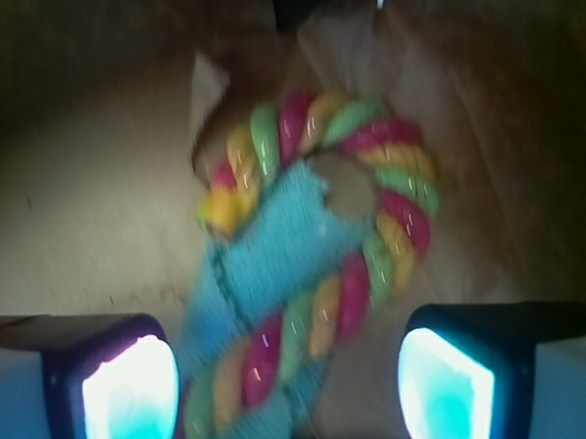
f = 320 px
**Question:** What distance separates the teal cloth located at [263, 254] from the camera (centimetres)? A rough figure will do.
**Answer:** Approximately 8 centimetres.

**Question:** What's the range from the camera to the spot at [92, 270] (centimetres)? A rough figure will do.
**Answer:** Approximately 9 centimetres.

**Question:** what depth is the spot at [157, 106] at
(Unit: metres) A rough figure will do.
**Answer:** Approximately 0.10 metres.

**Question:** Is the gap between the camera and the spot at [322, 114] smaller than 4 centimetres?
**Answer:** Nope.

